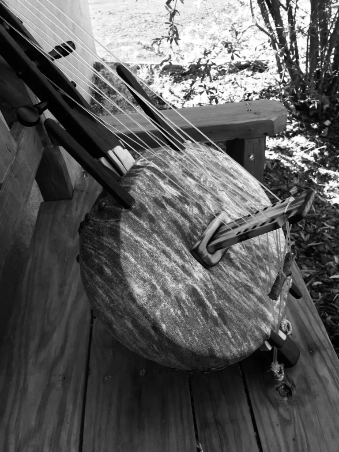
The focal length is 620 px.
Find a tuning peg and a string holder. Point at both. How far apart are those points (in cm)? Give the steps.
Tuning peg: at (31, 113), depth ≈ 107.7 cm
String holder: at (281, 277), depth ≈ 105.4 cm
Gap across the image ≈ 51.8 cm
Depth gap = 107.7 - 105.4 = 2.3 cm
Distance = √(gap across the image² + depth gap²) = √(51.8² + 2.3²) = 51.9 cm
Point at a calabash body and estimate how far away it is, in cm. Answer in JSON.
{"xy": [168, 270], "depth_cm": 107.0}
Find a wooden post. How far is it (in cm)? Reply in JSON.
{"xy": [249, 154], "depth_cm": 163.1}
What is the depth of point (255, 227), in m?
0.995
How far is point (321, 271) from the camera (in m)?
2.020
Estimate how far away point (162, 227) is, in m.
1.097
